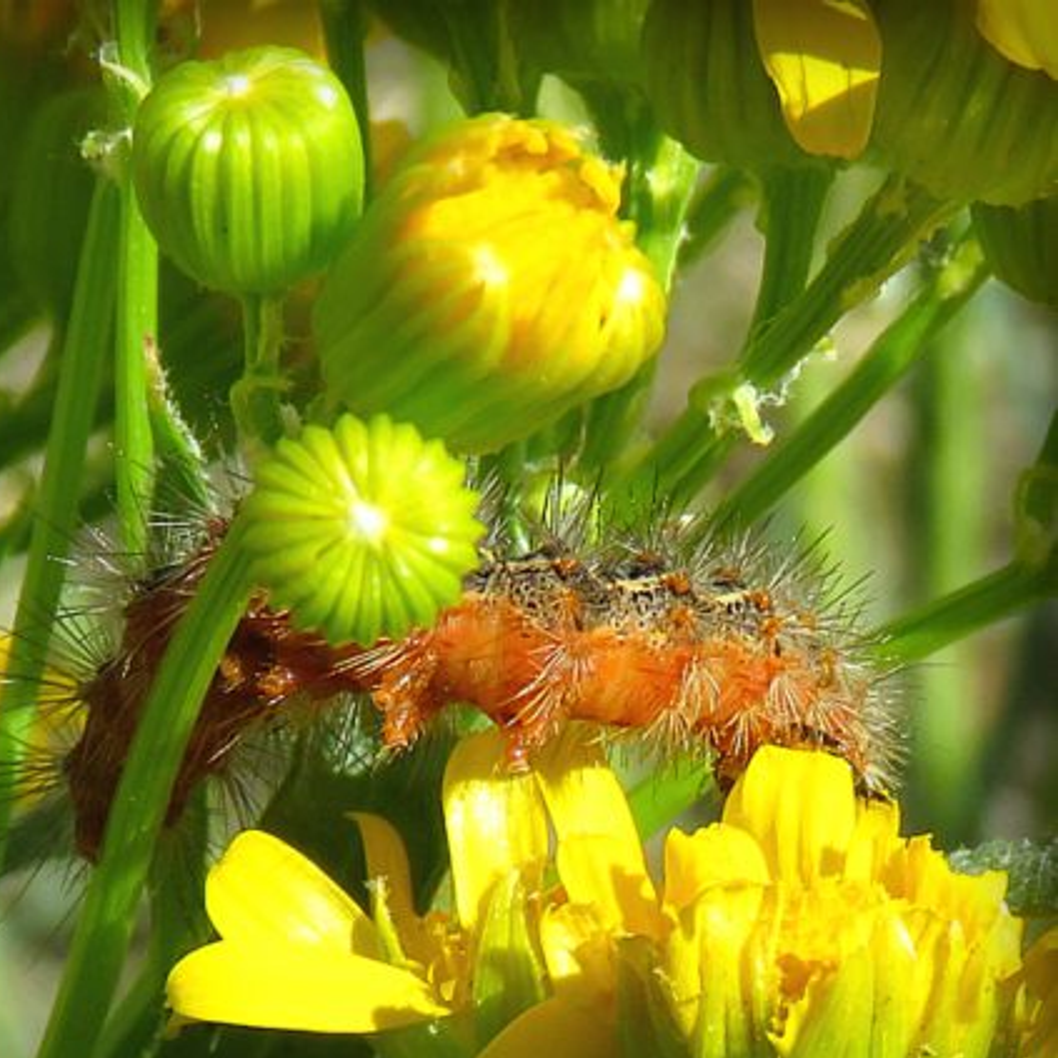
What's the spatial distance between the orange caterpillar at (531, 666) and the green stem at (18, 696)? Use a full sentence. The orange caterpillar at (531, 666) and the green stem at (18, 696) are 0.7 in apart.
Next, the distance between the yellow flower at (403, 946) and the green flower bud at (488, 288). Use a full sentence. A string stretched from the yellow flower at (403, 946) to the green flower bud at (488, 288) would measure 0.8 in.
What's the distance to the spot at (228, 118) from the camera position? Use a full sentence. The estimated depth of the spot at (228, 118) from the camera is 4.9 in.
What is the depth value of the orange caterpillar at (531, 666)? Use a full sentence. The orange caterpillar at (531, 666) lies at roughly 5.2 in from the camera.
